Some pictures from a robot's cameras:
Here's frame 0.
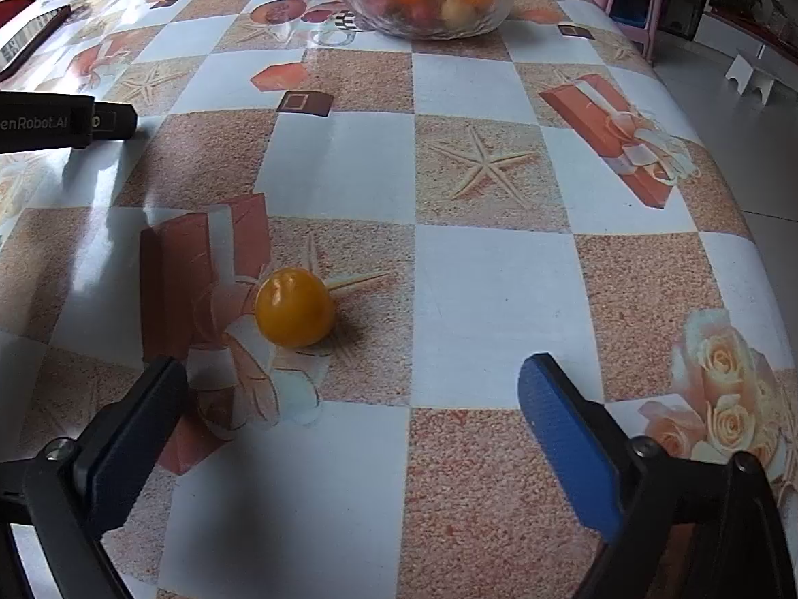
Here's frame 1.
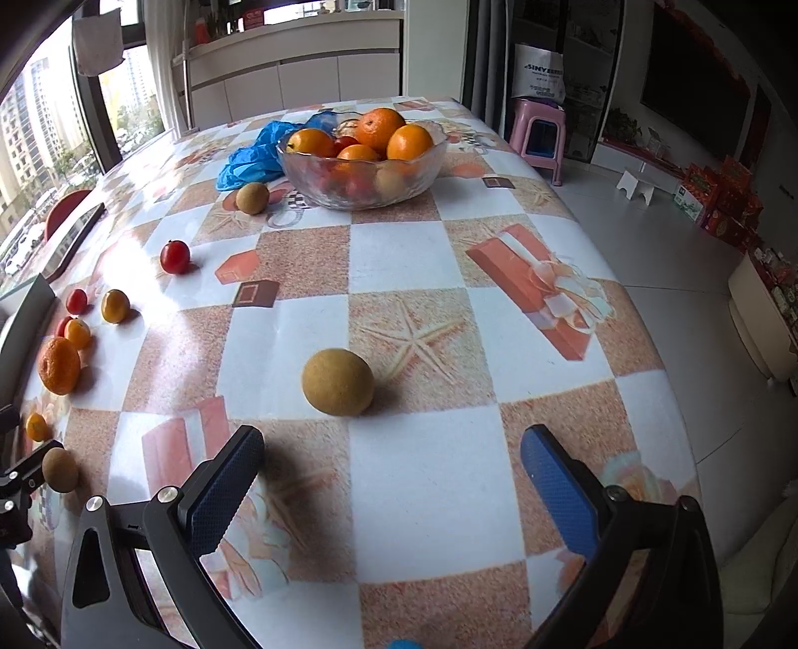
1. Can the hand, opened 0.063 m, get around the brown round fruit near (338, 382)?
Yes.
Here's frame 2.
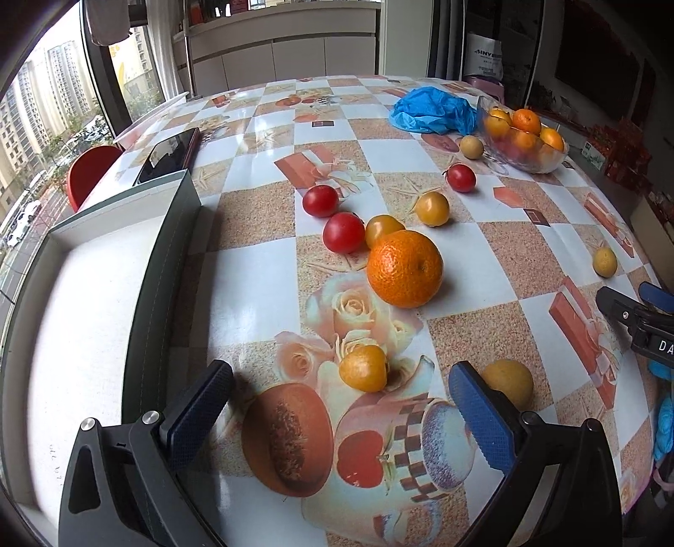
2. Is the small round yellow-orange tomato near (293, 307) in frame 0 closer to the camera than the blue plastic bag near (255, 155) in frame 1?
Yes.
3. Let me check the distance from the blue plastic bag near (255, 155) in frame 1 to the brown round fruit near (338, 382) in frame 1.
Around 0.247 m.
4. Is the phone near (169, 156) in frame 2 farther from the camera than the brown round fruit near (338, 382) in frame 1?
Yes.
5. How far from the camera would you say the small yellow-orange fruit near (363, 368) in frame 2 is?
Around 0.101 m.
